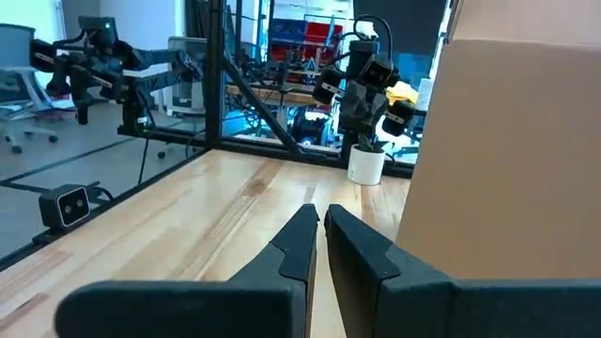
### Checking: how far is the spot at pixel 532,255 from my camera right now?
about 20.4 cm

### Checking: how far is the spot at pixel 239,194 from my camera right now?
about 54.9 cm

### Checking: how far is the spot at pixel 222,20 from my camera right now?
about 67.1 cm

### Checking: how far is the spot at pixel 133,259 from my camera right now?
about 36.5 cm

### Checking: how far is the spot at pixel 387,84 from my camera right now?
about 57.1 cm

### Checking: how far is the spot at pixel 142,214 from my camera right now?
about 45.3 cm

